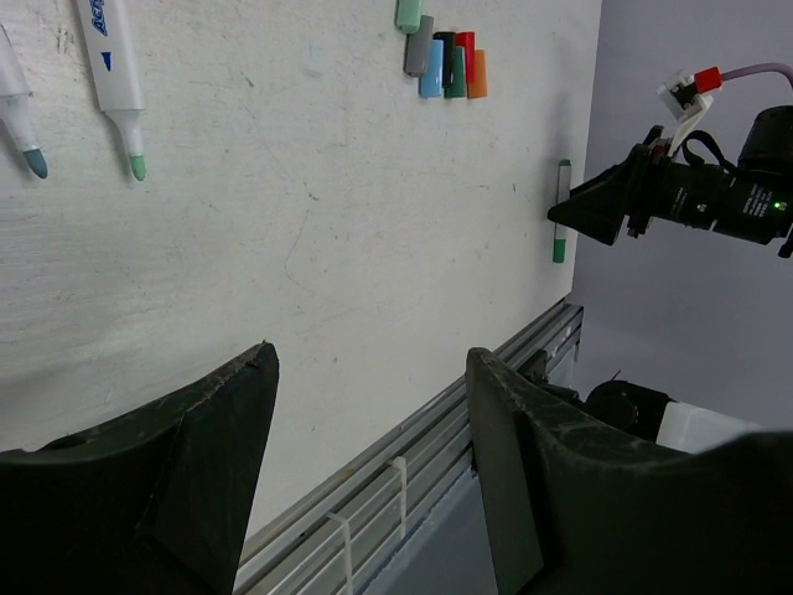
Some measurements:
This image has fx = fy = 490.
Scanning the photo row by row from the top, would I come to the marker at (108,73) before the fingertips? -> Yes.
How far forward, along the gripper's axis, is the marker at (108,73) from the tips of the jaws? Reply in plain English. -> Projected onto the approach axis, the distance from the fingertips to the marker at (108,73) comes to 5.6 centimeters.
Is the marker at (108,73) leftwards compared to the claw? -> yes
